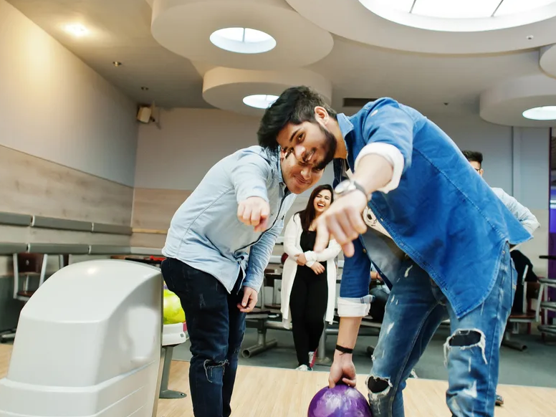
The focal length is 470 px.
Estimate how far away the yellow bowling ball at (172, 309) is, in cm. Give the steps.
Edge pixels: (167, 288), (168, 324)
True size ≈ 17.8 cm
Apparent size = sqrt((168 - 167)^2 + (324 - 288)^2) = 36 px
Distance from the camera = focal length * true size / apparent size = 470 * 17.8 / 36 = 232.4 cm
